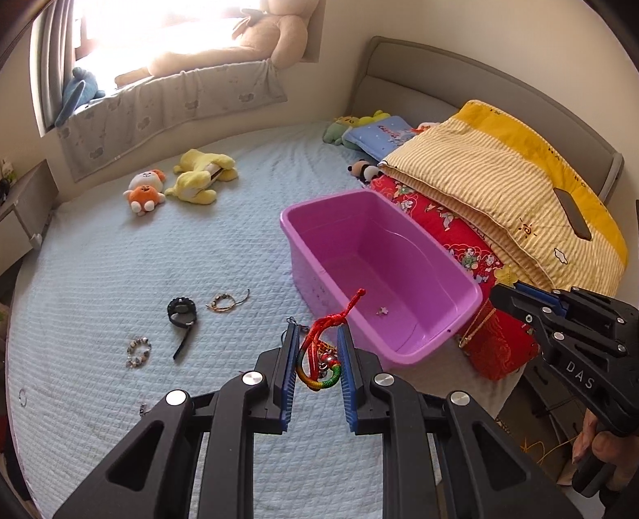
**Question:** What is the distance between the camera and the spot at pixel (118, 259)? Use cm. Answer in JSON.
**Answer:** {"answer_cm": 54.7}

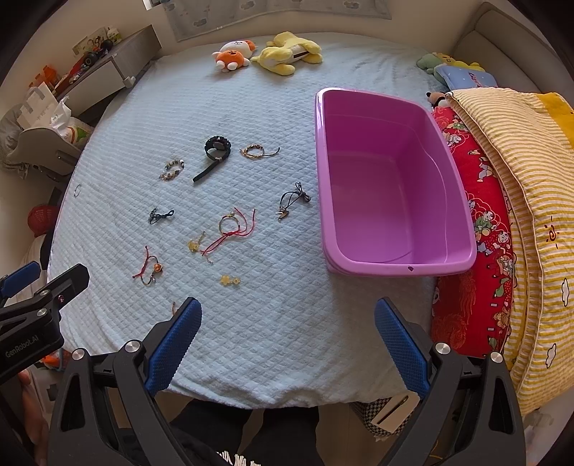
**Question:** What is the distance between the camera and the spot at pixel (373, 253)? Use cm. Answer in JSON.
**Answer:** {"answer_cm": 43.8}

